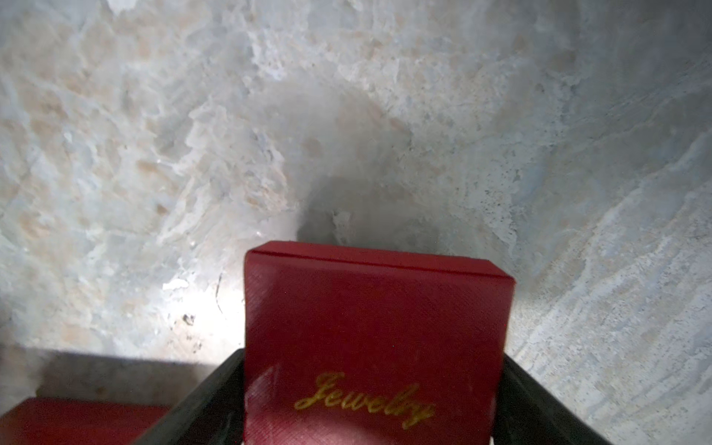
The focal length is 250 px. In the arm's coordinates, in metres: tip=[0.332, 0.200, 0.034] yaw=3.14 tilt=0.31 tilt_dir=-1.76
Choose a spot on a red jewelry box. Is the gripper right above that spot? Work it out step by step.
Red jewelry box: at (378, 327)
Where the gripper would land: (364, 362)
Offset right in the image ≈ 0.003 m
Offset up in the image ≈ 0.023 m
Image right, in the arm's axes = (cos(yaw), sin(yaw)) = (cos(3.14), sin(3.14)) = (-1.000, 0.002)
Image up, in the arm's axes = (-sin(yaw), cos(yaw)) = (-0.002, -1.000)
Move = offset right × image right + offset up × image up = 0.003 × (-1.000, 0.002) + 0.023 × (-0.002, -1.000) = (-0.003, -0.023) m
New position = tip + move = (0.332, 0.200) + (-0.003, -0.023) = (0.329, 0.177) m
Length of the move = √((-0.003)² + (-0.023)²) = 0.023 m
Lined up (within 0.02 m)? 0.023 ≥ 0.02, so no
